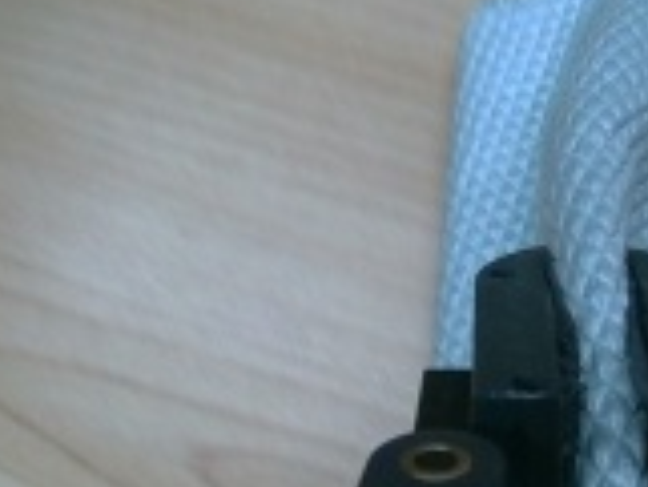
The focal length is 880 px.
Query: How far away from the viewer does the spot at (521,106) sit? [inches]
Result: 6
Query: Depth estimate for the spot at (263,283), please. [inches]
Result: 6
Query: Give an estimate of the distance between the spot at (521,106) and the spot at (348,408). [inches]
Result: 2
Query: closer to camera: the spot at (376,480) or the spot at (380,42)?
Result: spot at (376,480)
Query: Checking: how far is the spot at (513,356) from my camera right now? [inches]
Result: 3
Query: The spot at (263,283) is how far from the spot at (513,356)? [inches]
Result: 3
